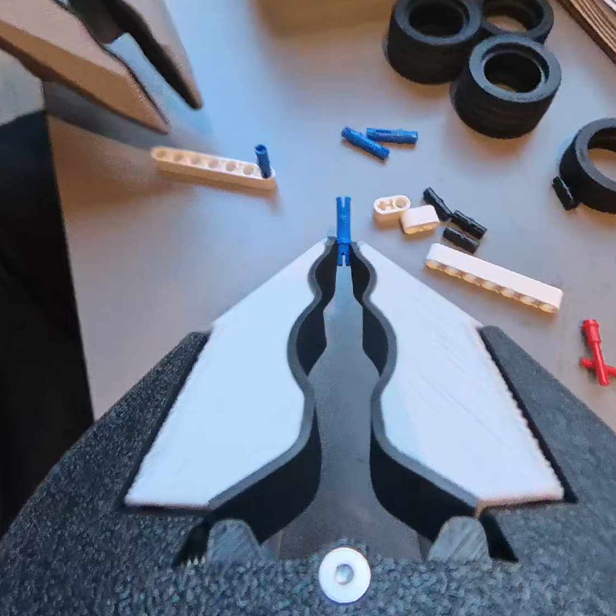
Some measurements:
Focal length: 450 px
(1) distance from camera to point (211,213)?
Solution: 7.8 inches
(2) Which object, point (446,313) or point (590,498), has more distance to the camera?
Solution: Point (446,313)
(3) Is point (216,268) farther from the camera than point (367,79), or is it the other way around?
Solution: Point (367,79)
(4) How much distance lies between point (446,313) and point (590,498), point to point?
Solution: 1.8 inches
